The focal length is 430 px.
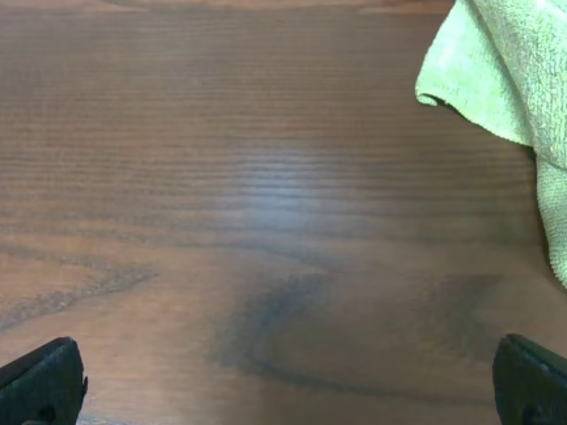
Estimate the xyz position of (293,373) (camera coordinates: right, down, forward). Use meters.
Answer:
(0.004, 0.067, 0.175)

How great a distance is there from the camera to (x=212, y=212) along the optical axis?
0.682 feet

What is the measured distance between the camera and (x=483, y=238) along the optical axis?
20.3cm

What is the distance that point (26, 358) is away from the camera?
3.16 inches

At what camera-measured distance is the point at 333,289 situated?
0.191 metres

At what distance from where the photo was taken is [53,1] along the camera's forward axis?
0.276 meters

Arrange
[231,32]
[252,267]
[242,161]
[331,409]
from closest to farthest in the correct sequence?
[331,409], [252,267], [242,161], [231,32]

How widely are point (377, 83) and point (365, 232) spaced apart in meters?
0.096

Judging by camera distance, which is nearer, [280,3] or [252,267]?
[252,267]

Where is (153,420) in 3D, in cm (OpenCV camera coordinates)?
(-5.1, 8.2, 16.7)

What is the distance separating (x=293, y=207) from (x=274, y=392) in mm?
85

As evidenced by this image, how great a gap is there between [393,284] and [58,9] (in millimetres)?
268

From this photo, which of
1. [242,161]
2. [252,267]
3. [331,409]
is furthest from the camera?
[242,161]

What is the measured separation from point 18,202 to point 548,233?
25.6 cm

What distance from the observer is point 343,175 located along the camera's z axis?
21.8cm

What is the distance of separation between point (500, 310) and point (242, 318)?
0.114 metres

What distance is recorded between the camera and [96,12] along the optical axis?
272mm

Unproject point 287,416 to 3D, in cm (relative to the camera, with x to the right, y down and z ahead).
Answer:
(0.2, 8.1, 16.8)

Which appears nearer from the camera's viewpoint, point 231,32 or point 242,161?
point 242,161

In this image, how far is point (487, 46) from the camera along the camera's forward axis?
23.4cm

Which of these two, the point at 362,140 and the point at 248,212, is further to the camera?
the point at 362,140

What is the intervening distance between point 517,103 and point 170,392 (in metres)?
0.219

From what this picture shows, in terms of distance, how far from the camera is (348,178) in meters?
0.218
